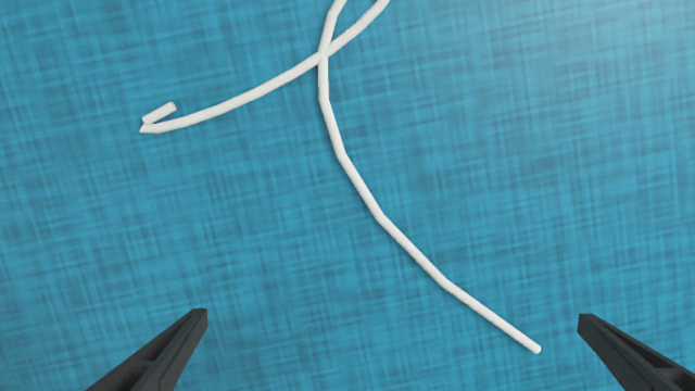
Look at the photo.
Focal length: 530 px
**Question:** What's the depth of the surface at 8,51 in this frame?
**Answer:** 7.9 inches

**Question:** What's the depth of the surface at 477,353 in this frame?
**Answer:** 9.2 inches

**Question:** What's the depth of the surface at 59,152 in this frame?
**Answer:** 8.2 inches

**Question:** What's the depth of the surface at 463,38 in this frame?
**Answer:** 8.1 inches

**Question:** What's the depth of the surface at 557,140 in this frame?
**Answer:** 8.5 inches

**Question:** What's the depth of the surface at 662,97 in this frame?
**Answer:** 8.4 inches

